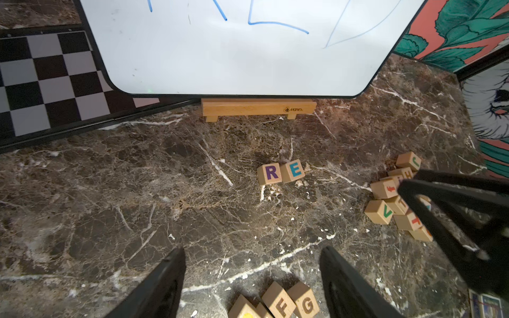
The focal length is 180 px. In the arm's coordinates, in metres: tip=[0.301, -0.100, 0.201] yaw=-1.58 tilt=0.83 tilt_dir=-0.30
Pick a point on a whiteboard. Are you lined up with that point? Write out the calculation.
Whiteboard: at (251, 48)
Going straight down, the gripper lands at: (212, 230)
Gap right in the picture: about 0.025 m
Gap up in the picture: about 0.212 m
Picture right, in the arm's axes = (cos(yaw), sin(yaw)) = (cos(-1.58), sin(-1.58)) = (-0.009, -1.000)
Picture up, in the arm's axes = (-sin(yaw), cos(yaw)) = (1.000, -0.009)
Move = gap right * picture right + gap up * picture up = 0.025 * (-0.009, -1.000) + 0.212 * (1.000, -0.009) = (0.212, -0.027) m
Goal = tip + move = (0.301, -0.100) + (0.212, -0.027) = (0.513, -0.127) m
Length of the move = sqrt(0.212^2 + (-0.027)^2) = 0.214 m
Lined up (within 0.02 m)? 0.214 >= 0.02, so no
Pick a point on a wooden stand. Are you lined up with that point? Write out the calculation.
Wooden stand: at (218, 107)
Going straight down, the gripper lands at: (212, 230)
Gap right in the picture: about -0.007 m (measured parallel to the ground, though from here the point appears right of the landing spot)
Gap up in the picture: about 0.157 m
Picture right, in the arm's axes = (cos(yaw), sin(yaw)) = (cos(-1.58), sin(-1.58)) = (-0.009, -1.000)
Picture up, in the arm's axes = (-sin(yaw), cos(yaw)) = (1.000, -0.009)
Move = gap right * picture right + gap up * picture up = -0.007 * (-0.009, -1.000) + 0.157 * (1.000, -0.009) = (0.157, 0.006) m
Goal = tip + move = (0.301, -0.100) + (0.157, 0.006) = (0.458, -0.094) m
Length of the move = sqrt(0.157^2 + 0.006^2) = 0.157 m
Lined up (within 0.02 m)? 0.157 >= 0.02, so no
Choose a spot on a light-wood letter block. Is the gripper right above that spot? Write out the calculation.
Light-wood letter block: at (301, 295)
Going straight down, the gripper lands at: (212, 230)
Gap right in the picture: about 0.126 m
Gap up in the picture: about -0.081 m
Picture right, in the arm's axes = (cos(yaw), sin(yaw)) = (cos(-1.58), sin(-1.58)) = (-0.009, -1.000)
Picture up, in the arm's axes = (-sin(yaw), cos(yaw)) = (1.000, -0.009)
Move = gap right * picture right + gap up * picture up = 0.126 * (-0.009, -1.000) + (-0.081) * (1.000, -0.009) = (-0.082, -0.125) m
Goal = tip + move = (0.301, -0.100) + (-0.082, -0.125) = (0.219, -0.225) m
Length of the move = sqrt((-0.082)^2 + (-0.125)^2) = 0.149 m
Lined up (within 0.02 m)? 0.149 >= 0.02, so no
